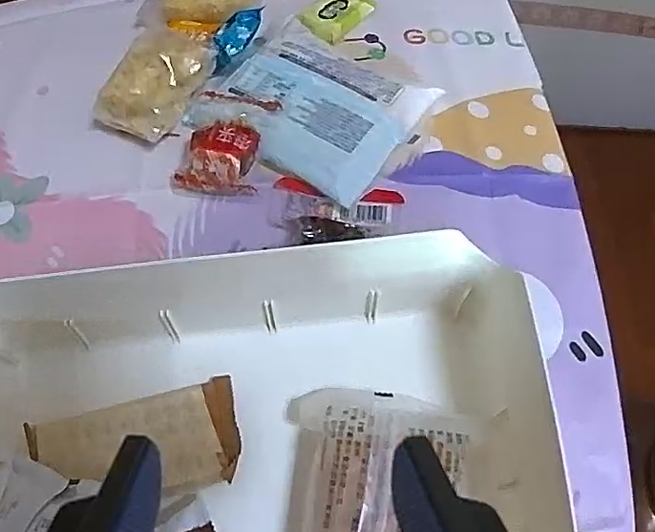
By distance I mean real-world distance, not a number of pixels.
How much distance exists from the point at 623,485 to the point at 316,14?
43.1cm

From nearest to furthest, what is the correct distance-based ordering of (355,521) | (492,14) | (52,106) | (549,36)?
(355,521) < (52,106) < (492,14) < (549,36)

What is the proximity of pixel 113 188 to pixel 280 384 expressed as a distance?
19.4cm

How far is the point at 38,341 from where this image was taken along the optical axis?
0.332 m

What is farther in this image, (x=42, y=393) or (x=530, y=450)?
(x=42, y=393)

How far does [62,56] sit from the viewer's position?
0.478 meters

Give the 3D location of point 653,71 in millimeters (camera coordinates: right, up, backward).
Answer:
(749, 448, -1131)

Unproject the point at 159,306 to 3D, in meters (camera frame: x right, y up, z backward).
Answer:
(-0.094, -0.022, -0.317)

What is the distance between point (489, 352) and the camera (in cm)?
31.7

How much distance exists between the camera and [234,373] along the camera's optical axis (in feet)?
1.119

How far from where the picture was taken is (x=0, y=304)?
0.291 m

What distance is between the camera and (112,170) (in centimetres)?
41.5

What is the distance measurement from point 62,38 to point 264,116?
9.92 inches

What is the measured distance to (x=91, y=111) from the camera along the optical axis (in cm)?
44.4

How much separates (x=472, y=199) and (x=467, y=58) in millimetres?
149

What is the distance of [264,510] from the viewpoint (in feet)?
0.998

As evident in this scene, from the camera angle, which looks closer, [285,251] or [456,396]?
[285,251]

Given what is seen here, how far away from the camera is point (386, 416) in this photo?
0.293m

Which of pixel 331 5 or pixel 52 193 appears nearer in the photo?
pixel 52 193

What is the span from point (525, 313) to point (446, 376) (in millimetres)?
84

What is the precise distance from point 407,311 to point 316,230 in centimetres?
7.7

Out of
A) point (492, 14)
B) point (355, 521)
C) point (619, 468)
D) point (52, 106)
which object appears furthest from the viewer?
point (492, 14)

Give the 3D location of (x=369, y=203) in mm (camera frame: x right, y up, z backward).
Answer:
(29, 43, -400)
